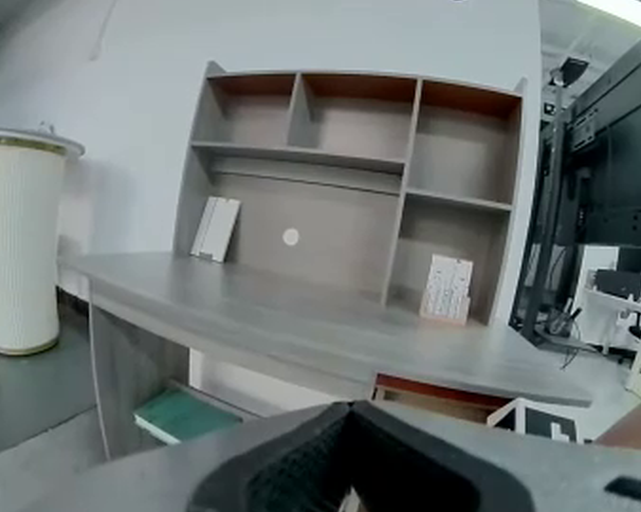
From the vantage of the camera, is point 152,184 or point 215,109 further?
point 152,184

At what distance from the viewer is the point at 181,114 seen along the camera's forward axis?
3.143 ft

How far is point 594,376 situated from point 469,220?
9.693 feet

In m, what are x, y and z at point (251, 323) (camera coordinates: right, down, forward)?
(-0.102, 0.098, 0.408)

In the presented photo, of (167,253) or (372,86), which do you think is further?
(167,253)

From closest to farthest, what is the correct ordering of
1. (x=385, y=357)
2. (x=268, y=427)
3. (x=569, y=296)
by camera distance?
(x=268, y=427) < (x=385, y=357) < (x=569, y=296)

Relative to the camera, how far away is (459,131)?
0.695 m

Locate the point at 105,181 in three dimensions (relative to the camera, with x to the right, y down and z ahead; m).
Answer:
(-0.947, -0.329, 1.094)

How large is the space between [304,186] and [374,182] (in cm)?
20.5

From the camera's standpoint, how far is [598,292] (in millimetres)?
2349

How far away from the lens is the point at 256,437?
80 mm

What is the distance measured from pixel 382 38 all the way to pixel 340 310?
2.647 feet

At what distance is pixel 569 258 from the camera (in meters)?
2.780

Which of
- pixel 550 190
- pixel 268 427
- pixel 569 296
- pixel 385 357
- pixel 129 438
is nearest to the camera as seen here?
pixel 268 427

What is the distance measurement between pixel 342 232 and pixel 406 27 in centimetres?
66.9

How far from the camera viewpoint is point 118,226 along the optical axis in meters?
1.074

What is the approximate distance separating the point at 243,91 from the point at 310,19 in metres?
0.334

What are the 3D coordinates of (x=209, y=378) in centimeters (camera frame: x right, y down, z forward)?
(-41.2, 44.5, 97.5)

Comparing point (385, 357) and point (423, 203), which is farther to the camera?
point (423, 203)

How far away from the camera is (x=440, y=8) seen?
2.241 feet

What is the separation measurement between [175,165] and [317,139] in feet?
1.780

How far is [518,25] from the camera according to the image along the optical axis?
2.034 ft

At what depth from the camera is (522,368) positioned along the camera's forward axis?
35.0cm
